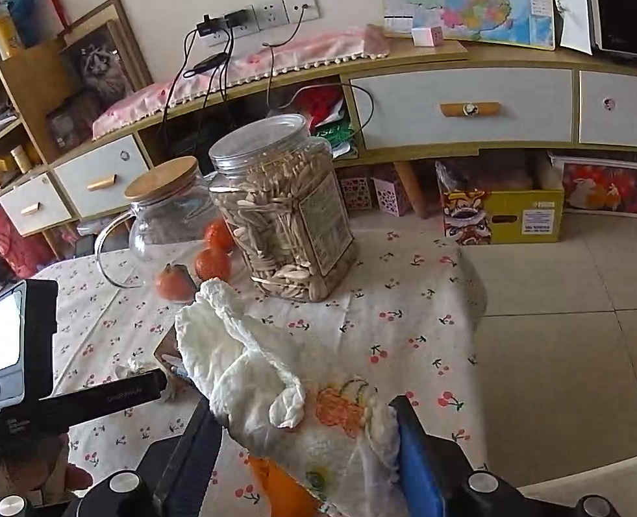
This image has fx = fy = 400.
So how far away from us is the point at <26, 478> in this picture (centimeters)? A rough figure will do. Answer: I'd say 15 cm.
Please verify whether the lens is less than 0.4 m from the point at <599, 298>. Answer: no
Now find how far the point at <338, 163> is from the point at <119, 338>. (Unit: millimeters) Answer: I get 631 mm.
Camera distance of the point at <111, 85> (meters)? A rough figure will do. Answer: Its depth is about 1.10 m.
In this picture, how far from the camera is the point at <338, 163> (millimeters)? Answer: Maybe 882 mm.
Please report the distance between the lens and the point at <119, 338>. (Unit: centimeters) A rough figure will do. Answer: That's 39 cm.
